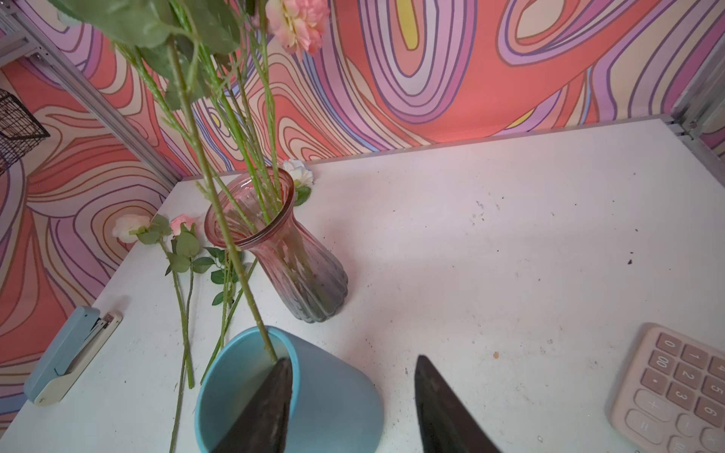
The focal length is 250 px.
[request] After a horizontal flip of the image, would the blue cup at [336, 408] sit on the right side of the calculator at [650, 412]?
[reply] Yes.
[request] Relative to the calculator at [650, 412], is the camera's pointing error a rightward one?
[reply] No.
